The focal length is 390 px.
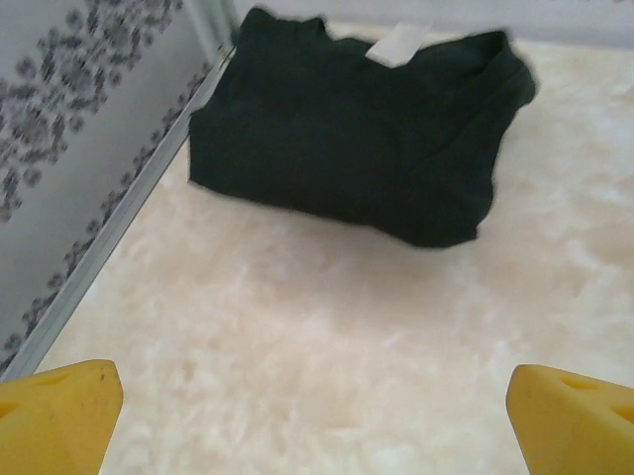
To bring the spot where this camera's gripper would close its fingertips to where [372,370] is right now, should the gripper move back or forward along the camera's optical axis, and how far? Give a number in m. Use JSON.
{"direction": "forward", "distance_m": 0.145}

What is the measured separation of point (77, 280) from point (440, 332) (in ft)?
0.90

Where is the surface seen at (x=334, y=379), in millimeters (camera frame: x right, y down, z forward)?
(15, 86, 240)

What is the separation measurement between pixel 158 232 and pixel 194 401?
138mm

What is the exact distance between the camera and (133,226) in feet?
1.06

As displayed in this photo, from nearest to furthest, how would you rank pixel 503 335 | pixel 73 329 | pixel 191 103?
pixel 503 335 < pixel 73 329 < pixel 191 103

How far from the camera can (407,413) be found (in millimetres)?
225

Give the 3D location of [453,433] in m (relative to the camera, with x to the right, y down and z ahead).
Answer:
(0.080, 0.108, 0.216)

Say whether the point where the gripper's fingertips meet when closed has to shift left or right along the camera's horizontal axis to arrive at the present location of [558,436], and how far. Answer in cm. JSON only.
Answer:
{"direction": "right", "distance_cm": 4.9}

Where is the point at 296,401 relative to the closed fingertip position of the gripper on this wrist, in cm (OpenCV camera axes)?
(-0.9, 6.4, 14.4)

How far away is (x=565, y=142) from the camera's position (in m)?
0.30

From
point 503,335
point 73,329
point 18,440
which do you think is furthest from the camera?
point 73,329

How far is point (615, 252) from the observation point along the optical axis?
0.25m

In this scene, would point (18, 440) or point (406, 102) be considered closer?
point (18, 440)

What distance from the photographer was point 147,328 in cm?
27.5

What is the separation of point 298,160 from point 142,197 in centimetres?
16.3

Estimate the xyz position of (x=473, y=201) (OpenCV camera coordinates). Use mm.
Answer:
(101, -24, 241)

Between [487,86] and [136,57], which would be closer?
[487,86]

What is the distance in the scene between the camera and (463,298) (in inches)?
9.93

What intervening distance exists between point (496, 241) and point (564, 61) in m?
0.20

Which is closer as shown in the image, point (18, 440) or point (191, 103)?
point (18, 440)

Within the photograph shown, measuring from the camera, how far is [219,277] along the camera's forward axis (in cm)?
28.6

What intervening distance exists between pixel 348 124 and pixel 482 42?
0.12 meters

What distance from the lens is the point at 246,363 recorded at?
0.25 metres

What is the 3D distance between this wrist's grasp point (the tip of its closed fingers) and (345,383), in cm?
15.5

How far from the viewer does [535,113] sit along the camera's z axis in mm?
315

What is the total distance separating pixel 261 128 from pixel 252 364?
0.16 meters
